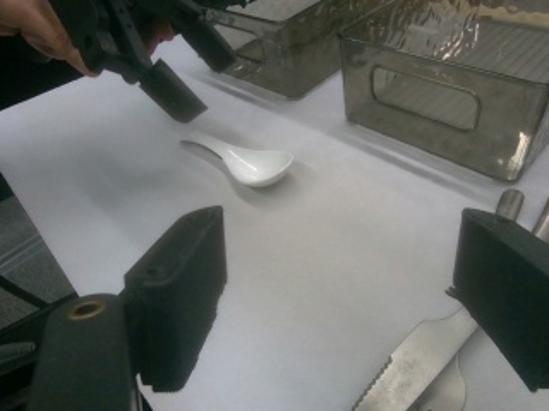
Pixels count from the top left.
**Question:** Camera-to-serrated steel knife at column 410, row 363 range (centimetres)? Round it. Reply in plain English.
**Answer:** The camera is 16 cm from the serrated steel knife at column 410, row 363.

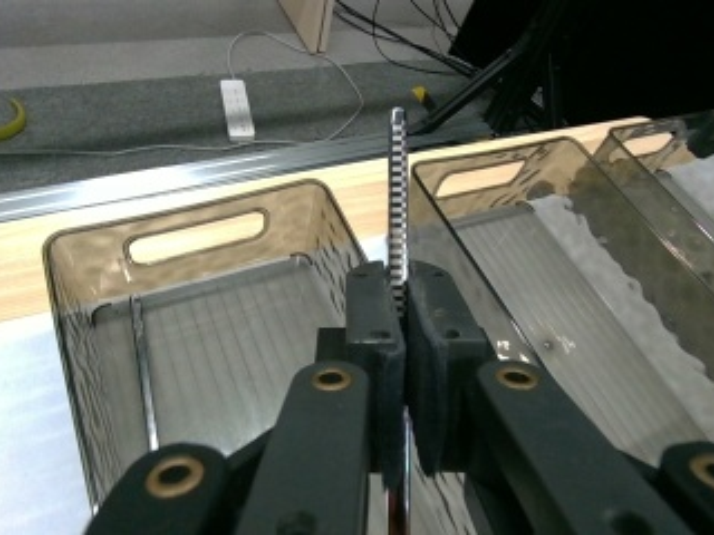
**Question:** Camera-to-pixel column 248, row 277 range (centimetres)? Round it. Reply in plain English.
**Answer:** The camera is 34 cm from pixel column 248, row 277.

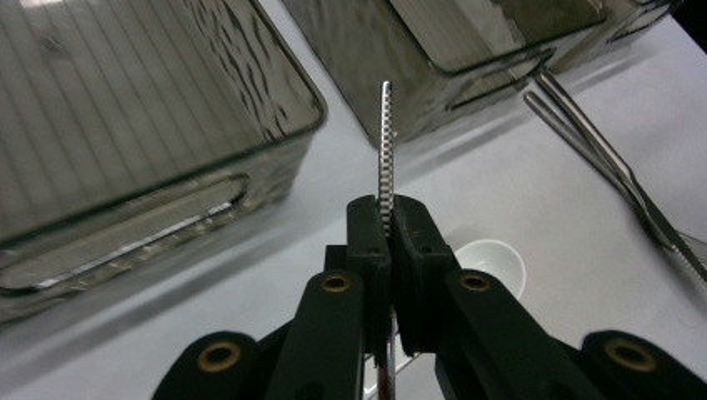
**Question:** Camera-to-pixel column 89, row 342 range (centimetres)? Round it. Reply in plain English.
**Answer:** The camera is 15 cm from pixel column 89, row 342.

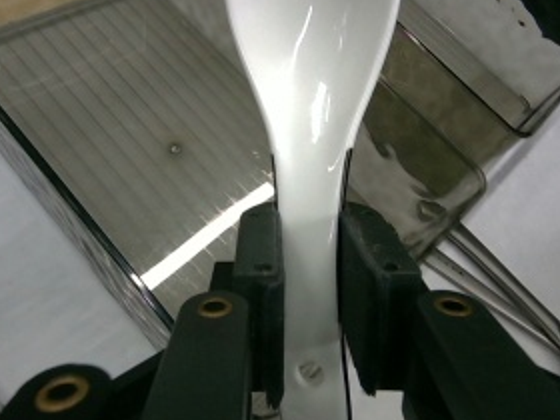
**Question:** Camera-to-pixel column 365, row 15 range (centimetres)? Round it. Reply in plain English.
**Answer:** The camera is 9 cm from pixel column 365, row 15.

